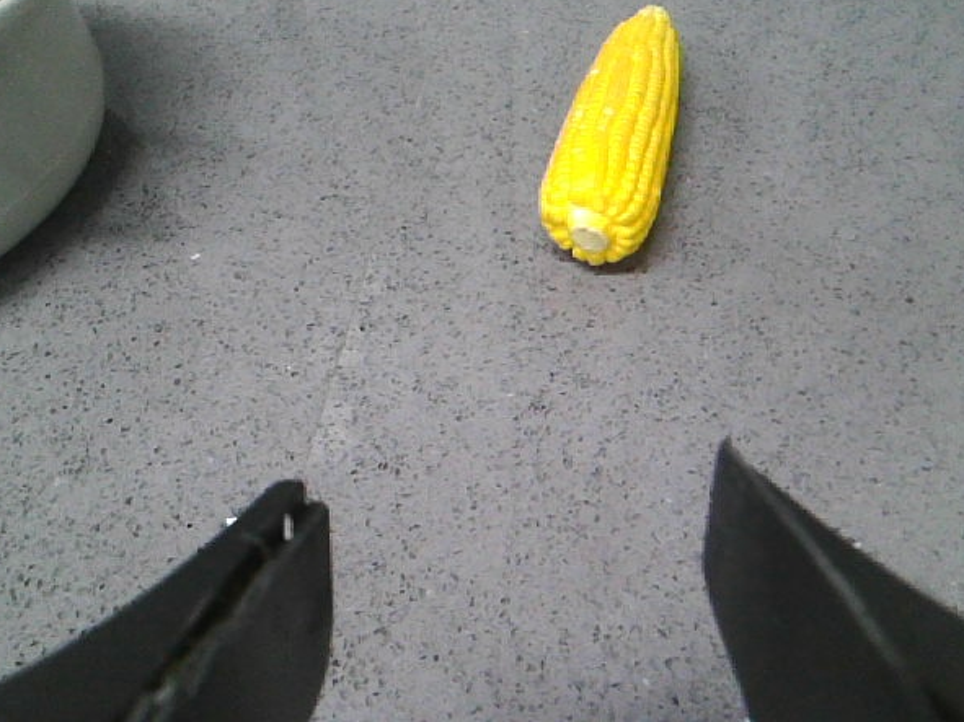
| TCP approach offset of the corn | 0.24 metres |
| wrist-cam end effector alignment to the corn | right: 0.04 metres and up: 0.01 metres |
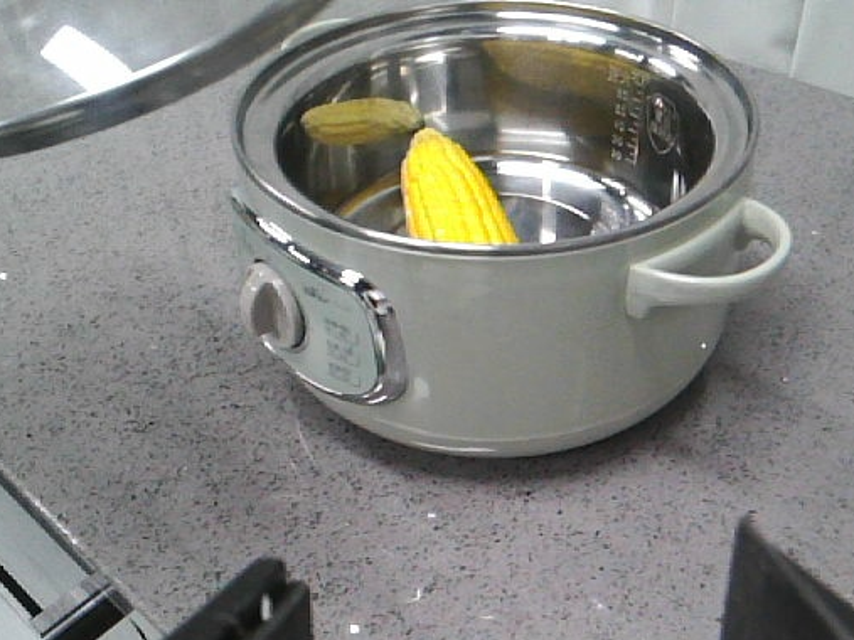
| TCP approach offset of the round knob | 0.24 metres |
| wrist-cam end effector alignment to the corn near [354, 122] | left: 0.08 metres and up: 0.05 metres |
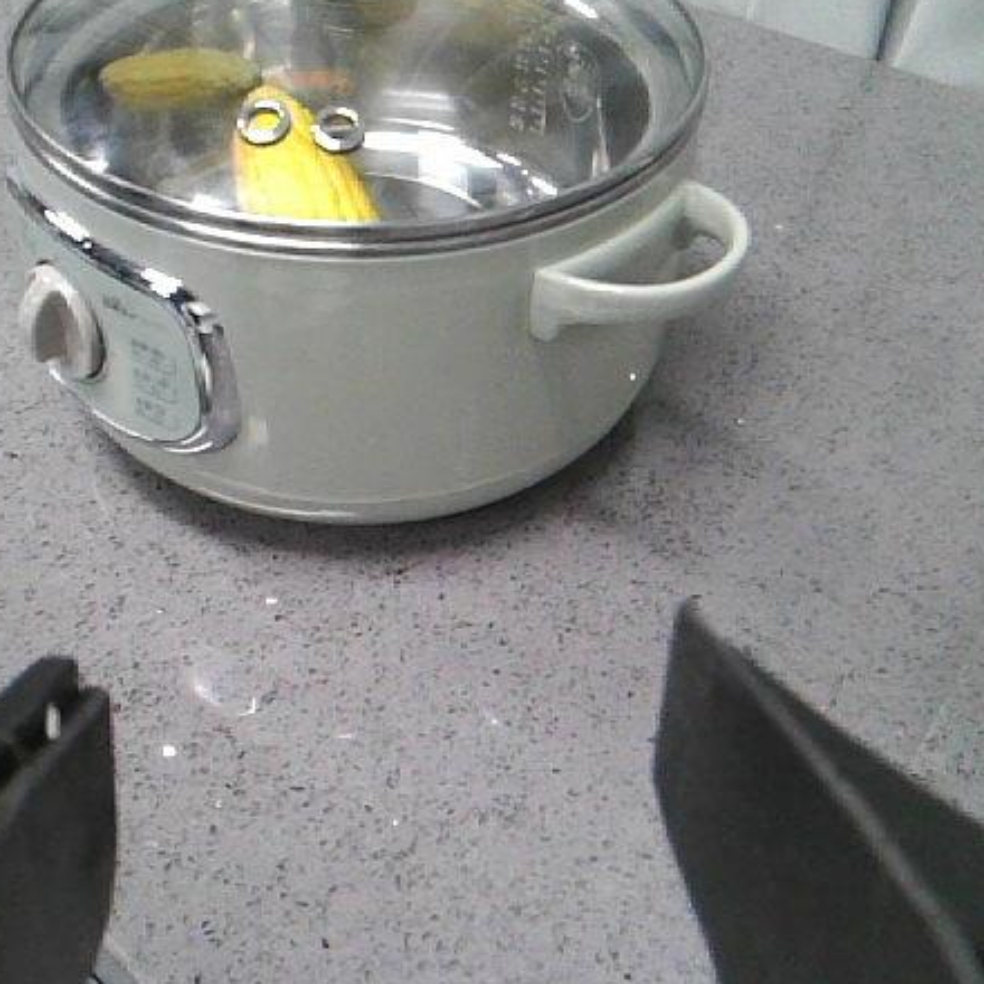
| TCP approach offset of the pot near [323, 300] | 0.21 metres |
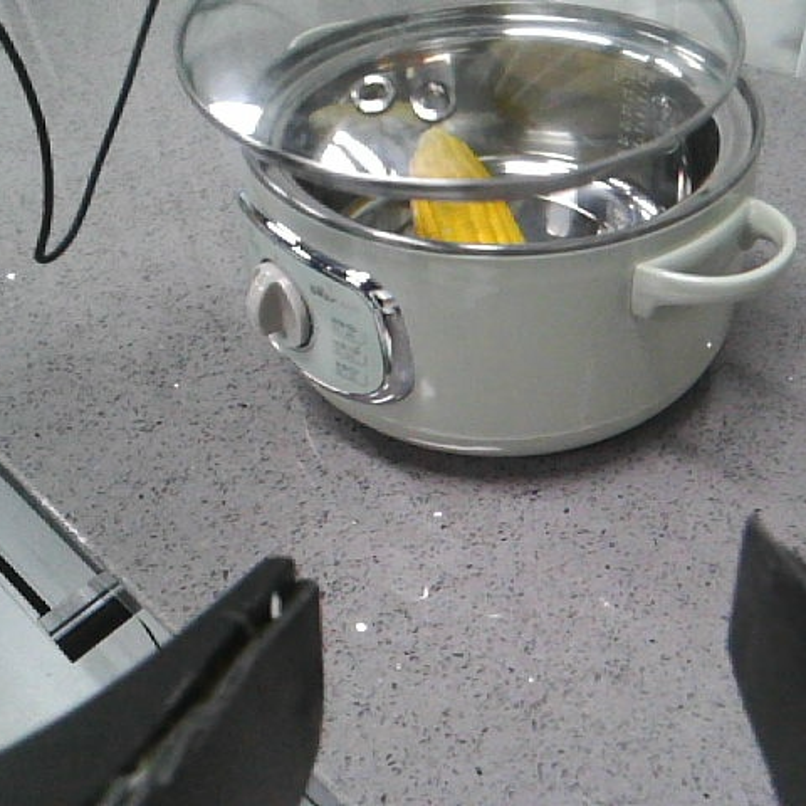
| TCP approach offset of the round knob | 0.24 metres |
